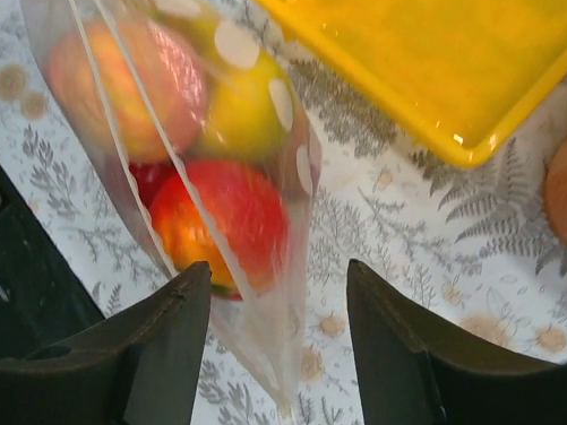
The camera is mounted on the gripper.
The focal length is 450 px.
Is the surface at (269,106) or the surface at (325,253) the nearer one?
The surface at (269,106)
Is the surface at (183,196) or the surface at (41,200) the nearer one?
The surface at (183,196)
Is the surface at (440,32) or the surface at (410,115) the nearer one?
The surface at (410,115)
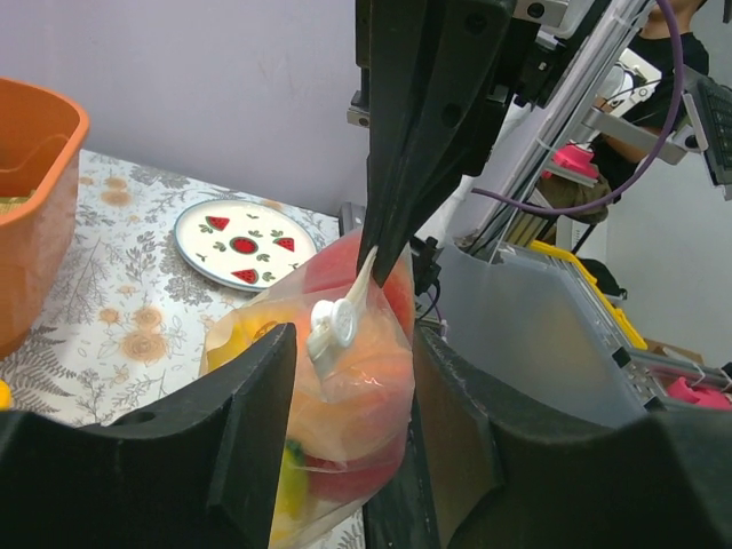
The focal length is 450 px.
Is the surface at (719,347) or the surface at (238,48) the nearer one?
The surface at (238,48)
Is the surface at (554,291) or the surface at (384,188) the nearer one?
The surface at (384,188)
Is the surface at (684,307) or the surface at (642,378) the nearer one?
The surface at (642,378)
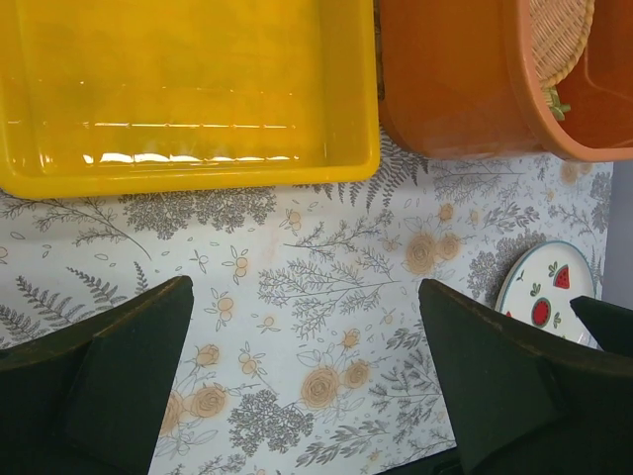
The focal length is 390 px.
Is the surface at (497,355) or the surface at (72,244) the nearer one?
The surface at (497,355)
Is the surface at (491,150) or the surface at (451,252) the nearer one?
The surface at (491,150)
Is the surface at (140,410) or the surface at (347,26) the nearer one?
The surface at (140,410)
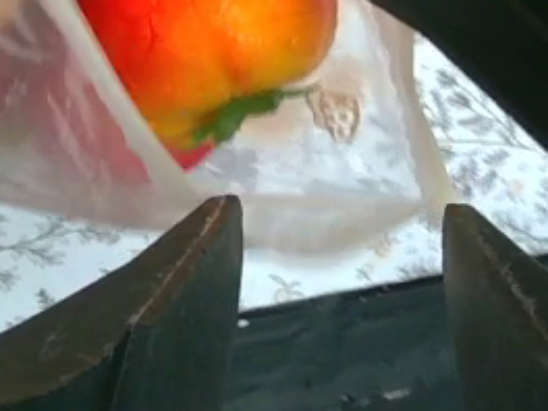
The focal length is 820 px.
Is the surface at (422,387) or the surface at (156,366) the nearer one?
The surface at (156,366)
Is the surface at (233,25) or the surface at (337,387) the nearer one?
The surface at (233,25)
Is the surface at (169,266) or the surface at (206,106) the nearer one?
The surface at (169,266)
